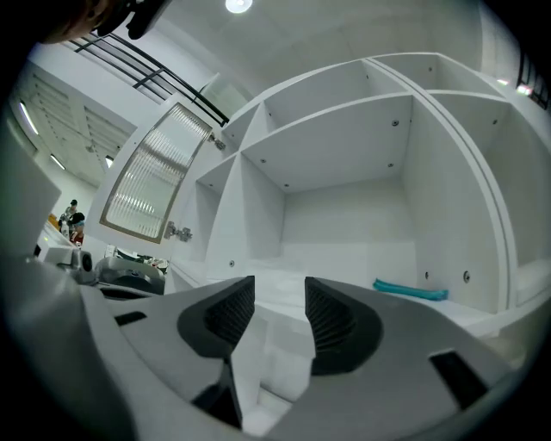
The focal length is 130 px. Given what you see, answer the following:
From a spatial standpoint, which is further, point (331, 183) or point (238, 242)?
point (331, 183)

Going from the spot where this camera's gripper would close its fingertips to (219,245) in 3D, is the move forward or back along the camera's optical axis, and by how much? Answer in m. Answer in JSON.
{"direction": "forward", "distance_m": 0.143}

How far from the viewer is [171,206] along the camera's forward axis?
0.39 meters

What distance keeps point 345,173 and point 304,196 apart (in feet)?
0.52

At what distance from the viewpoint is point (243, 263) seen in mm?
295

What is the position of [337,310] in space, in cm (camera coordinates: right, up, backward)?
(3.9, -6.2, -7.1)

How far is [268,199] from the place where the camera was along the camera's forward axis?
402 millimetres

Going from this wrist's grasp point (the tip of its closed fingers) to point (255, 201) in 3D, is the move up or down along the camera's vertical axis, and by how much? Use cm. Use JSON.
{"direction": "up", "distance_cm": 9.4}

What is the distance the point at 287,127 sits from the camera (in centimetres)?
23.7

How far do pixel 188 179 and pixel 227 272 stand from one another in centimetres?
41.2

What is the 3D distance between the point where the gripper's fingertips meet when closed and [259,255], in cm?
24.6

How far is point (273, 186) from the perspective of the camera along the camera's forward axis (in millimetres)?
430

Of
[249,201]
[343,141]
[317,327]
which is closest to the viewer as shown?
[317,327]

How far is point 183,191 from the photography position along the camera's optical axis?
0.43 meters

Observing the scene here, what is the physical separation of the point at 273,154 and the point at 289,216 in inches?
8.58

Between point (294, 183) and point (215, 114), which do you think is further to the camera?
point (215, 114)

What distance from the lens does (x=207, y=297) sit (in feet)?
0.20

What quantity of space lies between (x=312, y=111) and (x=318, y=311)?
2.050 ft

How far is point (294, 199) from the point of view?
46.9cm

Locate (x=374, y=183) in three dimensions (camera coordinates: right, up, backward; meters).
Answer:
(0.286, 0.101, -0.328)

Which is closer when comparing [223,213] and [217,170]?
[223,213]

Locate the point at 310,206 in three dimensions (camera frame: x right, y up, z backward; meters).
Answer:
(0.110, 0.035, -0.424)

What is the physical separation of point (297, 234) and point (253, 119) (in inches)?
16.52

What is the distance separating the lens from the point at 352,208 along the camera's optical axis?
34.4 centimetres

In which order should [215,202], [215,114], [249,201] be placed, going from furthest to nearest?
1. [215,114]
2. [215,202]
3. [249,201]

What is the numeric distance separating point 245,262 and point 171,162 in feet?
1.52

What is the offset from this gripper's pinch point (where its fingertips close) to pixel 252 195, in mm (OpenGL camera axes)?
(-60, 110, -238)
